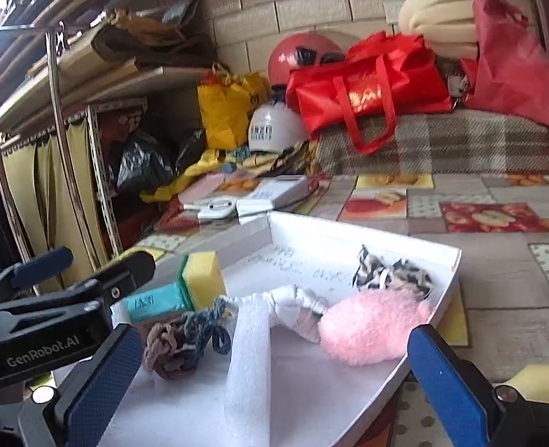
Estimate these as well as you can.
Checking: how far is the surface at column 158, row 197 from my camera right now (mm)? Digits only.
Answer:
1164
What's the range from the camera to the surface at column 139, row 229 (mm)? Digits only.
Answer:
1193
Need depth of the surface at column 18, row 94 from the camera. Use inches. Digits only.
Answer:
34.0
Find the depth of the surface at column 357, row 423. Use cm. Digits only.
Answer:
12.6
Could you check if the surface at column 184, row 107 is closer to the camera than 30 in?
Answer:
No.
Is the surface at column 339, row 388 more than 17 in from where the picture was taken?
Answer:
No.
